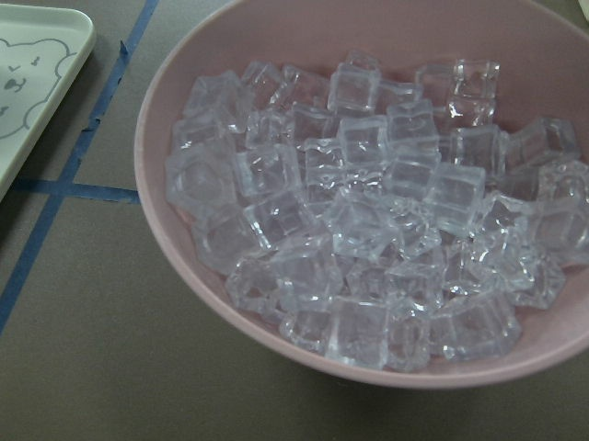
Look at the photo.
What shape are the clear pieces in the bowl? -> They are roughly cube-shaped.
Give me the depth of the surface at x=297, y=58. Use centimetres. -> 22.8 cm.
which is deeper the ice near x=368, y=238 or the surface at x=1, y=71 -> The surface at x=1, y=71.
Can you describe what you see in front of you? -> A large pink bowl full of clear, ice-like cubes sits on a grey-brown surface. Strips of blue tape cross the surface on the left, and part of a white tray with a simple cartoon face drawn on it shows at the left edge.
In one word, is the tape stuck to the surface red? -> Blue
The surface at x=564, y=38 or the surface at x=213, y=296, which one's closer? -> The surface at x=213, y=296.
